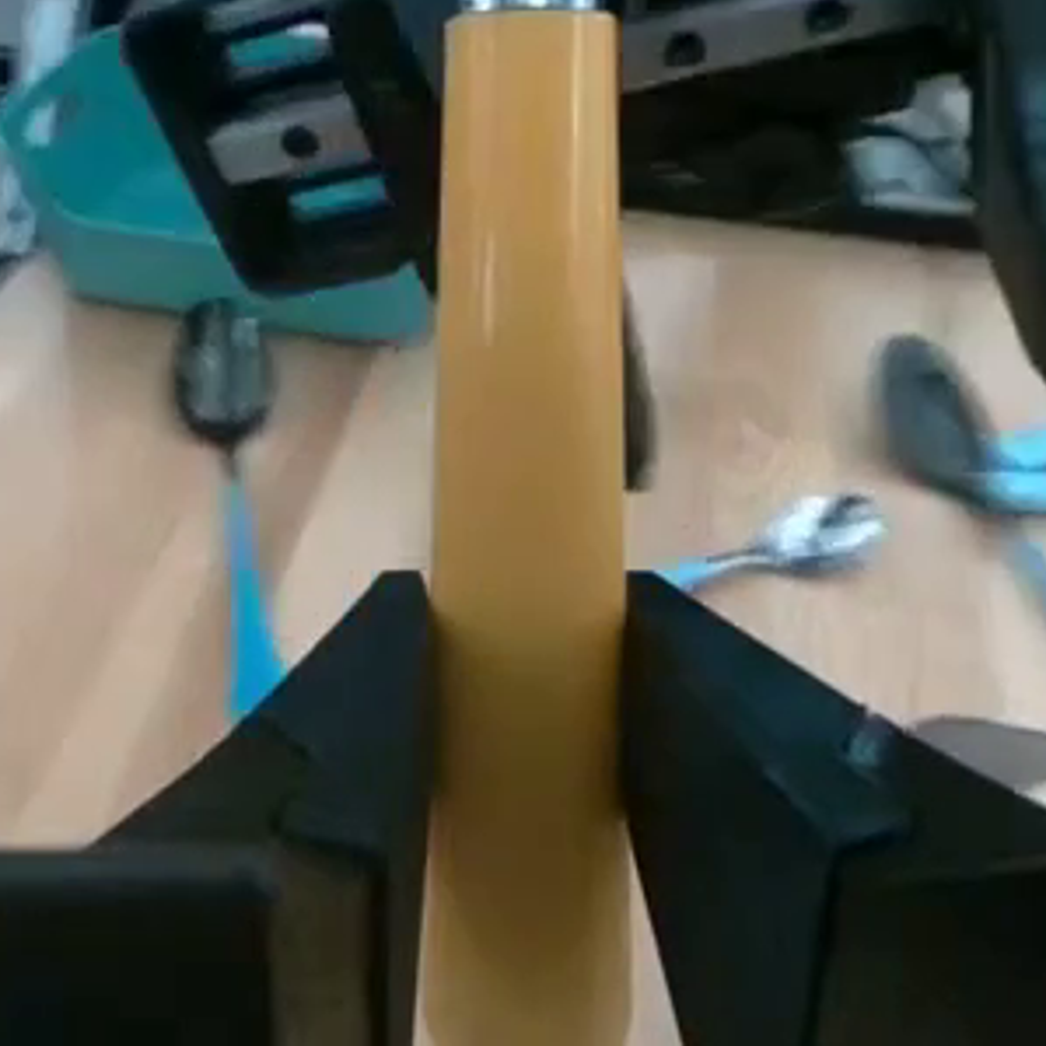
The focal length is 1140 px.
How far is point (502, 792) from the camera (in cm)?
9.0
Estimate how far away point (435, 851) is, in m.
0.092
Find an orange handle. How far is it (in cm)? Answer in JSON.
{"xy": [526, 533], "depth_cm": 9.2}
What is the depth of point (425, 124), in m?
0.161
